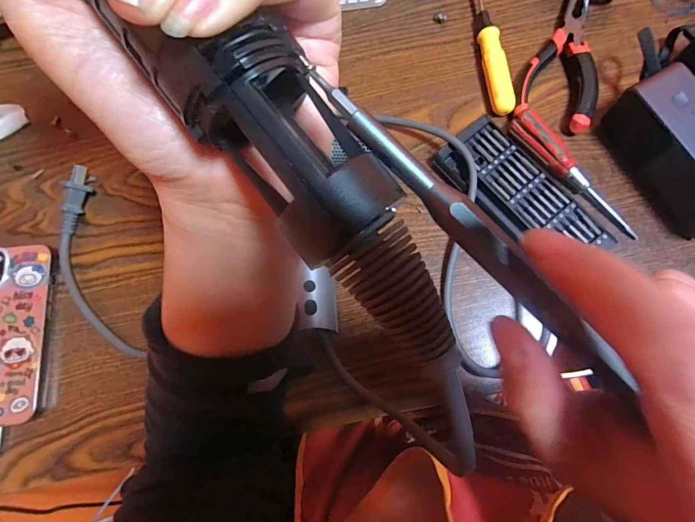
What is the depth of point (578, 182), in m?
0.320
